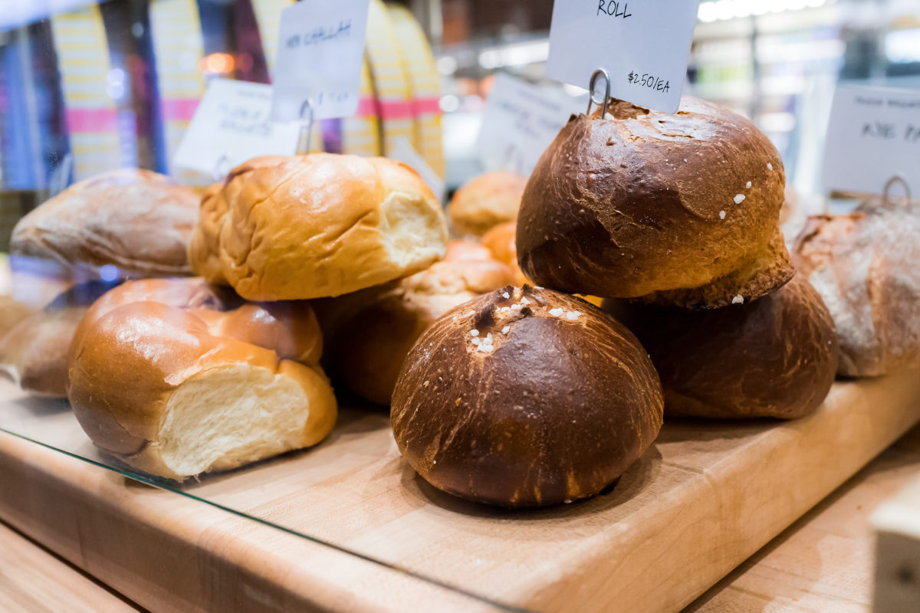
Which is the more distant of the handwritten label card at (234, 129) and the golden brioche bun at (658, 207)?
A) the golden brioche bun
B) the handwritten label card
B) the handwritten label card
What is the depth value of the round bread bun at (524, 400)?
A) 73 cm
B) 37 cm
B) 37 cm
So how far away from us is the spot at pixel (573, 18) in this picture?
A) 26 cm
B) 16 cm
C) 44 cm
C) 44 cm
